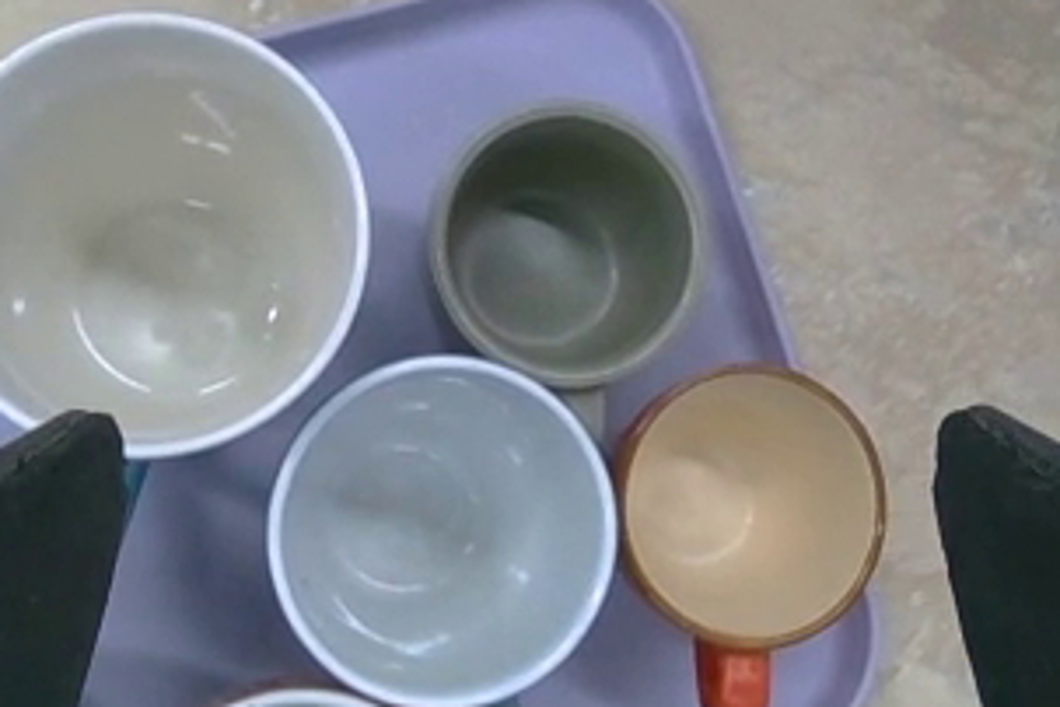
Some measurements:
true width of the orange cup near (750, 488)	0.06 m
range to the light blue cup near (439, 530)	0.35 m
the grey-green cup near (564, 232) camera range	0.36 m
